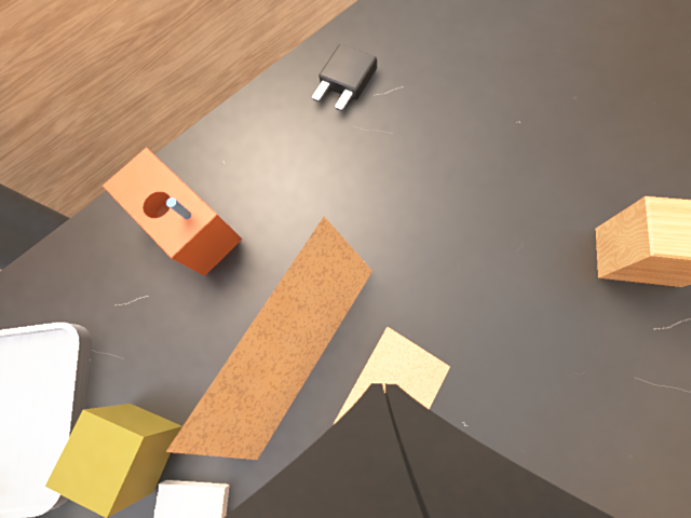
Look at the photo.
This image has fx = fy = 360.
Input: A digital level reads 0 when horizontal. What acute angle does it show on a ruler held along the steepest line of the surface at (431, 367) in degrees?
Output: 24
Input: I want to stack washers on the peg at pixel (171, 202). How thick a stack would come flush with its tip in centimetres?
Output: 2
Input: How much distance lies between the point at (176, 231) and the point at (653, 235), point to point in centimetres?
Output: 28
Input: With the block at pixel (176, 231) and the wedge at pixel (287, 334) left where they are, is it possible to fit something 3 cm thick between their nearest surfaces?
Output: yes
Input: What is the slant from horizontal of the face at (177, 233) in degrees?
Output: 0
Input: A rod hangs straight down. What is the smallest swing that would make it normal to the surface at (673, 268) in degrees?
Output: 90
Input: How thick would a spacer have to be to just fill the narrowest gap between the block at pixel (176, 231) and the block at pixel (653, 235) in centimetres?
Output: 25
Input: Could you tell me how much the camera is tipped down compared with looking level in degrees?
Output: 72
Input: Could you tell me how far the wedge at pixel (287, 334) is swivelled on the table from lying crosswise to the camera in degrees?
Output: 58
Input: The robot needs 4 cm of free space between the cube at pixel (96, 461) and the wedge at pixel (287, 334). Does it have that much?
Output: no
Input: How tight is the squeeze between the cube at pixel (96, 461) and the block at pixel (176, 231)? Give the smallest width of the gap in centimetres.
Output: 10
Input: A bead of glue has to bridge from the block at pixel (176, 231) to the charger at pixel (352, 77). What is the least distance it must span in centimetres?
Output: 12
